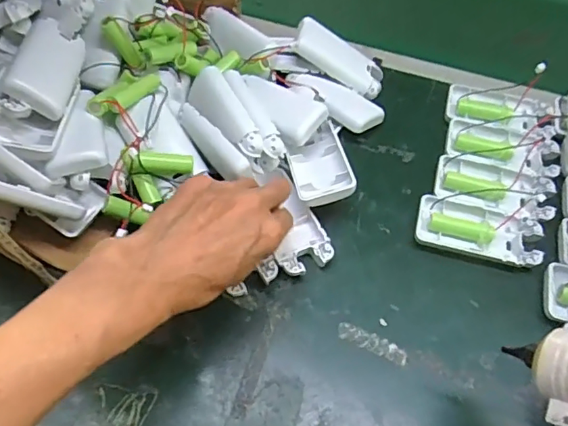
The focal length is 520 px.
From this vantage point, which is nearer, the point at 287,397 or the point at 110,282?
the point at 110,282

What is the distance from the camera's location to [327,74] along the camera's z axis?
475 millimetres

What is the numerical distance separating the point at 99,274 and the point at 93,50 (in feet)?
0.766

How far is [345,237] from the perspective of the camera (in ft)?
1.366

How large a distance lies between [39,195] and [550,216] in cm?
38.3

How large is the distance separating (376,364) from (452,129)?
0.221m

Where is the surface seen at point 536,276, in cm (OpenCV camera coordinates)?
(19.1, 4.8, 39.1)

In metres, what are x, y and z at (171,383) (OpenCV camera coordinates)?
(-0.077, 0.116, 0.353)

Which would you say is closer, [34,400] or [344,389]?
[34,400]

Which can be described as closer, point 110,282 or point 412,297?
point 110,282

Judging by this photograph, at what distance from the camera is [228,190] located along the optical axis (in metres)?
0.324

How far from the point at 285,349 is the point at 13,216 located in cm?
23.0

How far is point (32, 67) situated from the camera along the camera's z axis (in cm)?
36.4

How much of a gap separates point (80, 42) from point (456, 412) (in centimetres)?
39.5

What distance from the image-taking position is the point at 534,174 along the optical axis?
1.452 feet

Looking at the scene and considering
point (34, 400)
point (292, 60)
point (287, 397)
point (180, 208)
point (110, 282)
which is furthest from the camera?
point (292, 60)

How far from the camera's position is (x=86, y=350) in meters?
0.255

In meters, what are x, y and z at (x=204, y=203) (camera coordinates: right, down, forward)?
(-0.049, -0.006, 0.318)

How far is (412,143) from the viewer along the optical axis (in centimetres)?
46.6

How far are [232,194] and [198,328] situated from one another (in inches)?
4.40

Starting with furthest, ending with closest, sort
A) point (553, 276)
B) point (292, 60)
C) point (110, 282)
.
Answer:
point (292, 60) > point (553, 276) > point (110, 282)

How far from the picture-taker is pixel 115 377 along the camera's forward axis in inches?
13.97

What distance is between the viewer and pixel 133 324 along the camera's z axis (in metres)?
0.272
